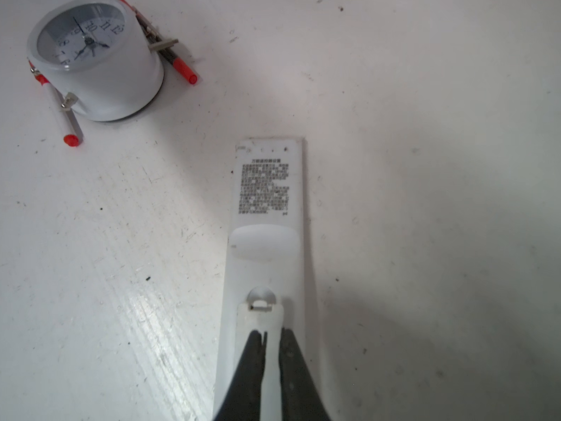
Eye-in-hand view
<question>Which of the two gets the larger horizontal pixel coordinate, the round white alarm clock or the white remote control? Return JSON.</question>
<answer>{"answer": "the white remote control"}</answer>
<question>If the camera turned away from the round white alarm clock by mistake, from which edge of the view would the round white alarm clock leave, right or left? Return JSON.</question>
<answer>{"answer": "left"}</answer>
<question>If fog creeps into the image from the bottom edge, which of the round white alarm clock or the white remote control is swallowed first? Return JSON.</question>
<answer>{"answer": "the white remote control"}</answer>
